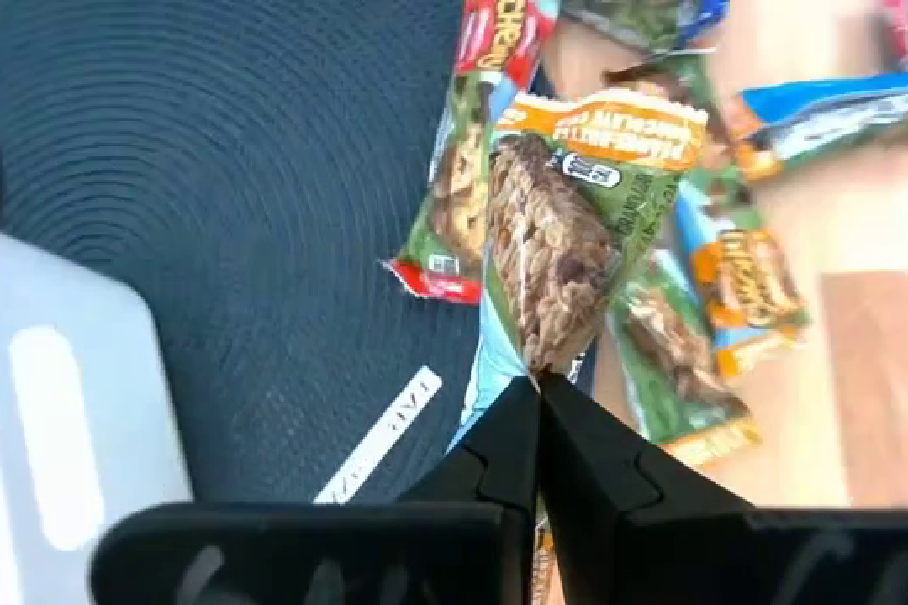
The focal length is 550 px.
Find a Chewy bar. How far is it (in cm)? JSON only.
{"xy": [552, 242], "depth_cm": 9.9}
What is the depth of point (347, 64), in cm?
22.2
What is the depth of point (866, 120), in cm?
18.2
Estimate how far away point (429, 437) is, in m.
0.201
